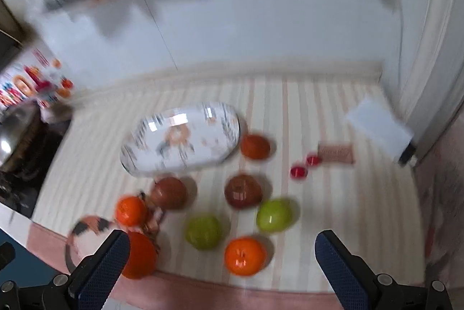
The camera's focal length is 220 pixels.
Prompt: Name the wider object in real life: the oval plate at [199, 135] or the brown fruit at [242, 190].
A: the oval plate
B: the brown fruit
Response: A

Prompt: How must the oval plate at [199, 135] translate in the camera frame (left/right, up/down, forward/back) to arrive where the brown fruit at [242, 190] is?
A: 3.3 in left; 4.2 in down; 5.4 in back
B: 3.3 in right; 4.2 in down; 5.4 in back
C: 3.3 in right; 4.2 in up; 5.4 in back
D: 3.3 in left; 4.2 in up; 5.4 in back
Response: B

